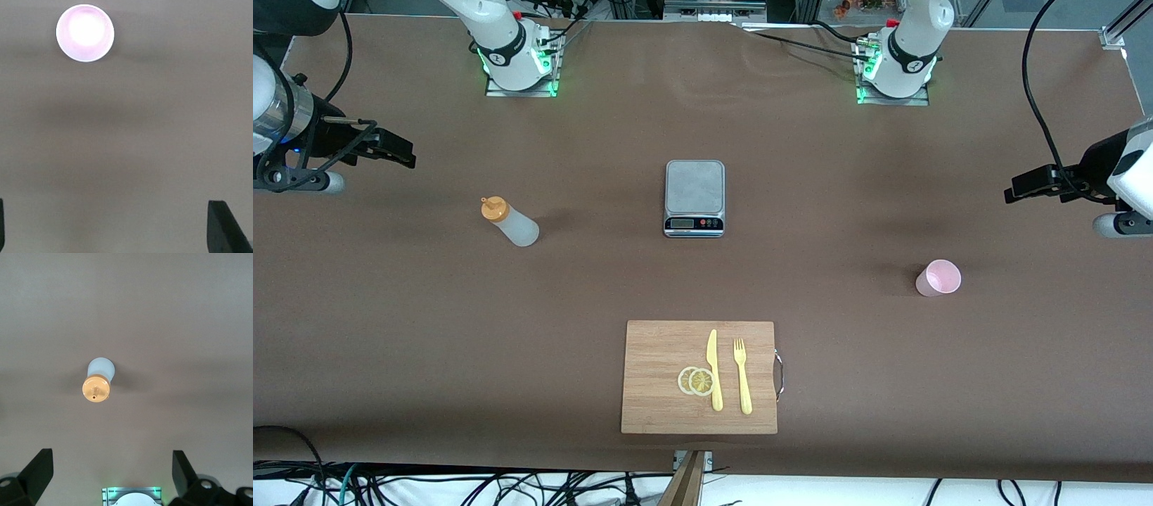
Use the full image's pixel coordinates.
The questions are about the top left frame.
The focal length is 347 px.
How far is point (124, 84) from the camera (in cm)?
56.0
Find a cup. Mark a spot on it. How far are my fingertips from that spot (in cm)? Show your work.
Where the fingertips would meet: at (107, 208), depth ~ 16.4 cm
Cup: at (84, 32), depth ~ 48.4 cm
Forward = object depth - fingertip depth = 48.4 - 16.4 = 32.0 cm
Right of the fingertips ~ -5.2 cm
Down from the fingertips ~ -12.6 cm
Straight-line distance = sqrt(forward**2 + right**2 + down**2) = sqrt(32.0**2 + (-5.2)**2 + (-12.6)**2) = 34.8 cm
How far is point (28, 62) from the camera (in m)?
0.54
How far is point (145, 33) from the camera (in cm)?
54.1
